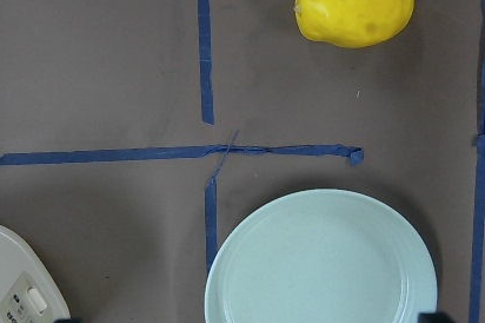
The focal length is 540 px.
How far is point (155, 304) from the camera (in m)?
0.485
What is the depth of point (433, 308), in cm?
46.9
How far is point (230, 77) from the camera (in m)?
0.458
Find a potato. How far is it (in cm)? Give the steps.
Location: (356, 4)
Edge pixels: (294, 4), (414, 4)
Size in pixels = 414 - 294 = 120 px
Actual size ≈ 9.0 cm
Distance = focal length * actual size / size in pixels = 540 * 9.0 / 120 = 40.5 cm
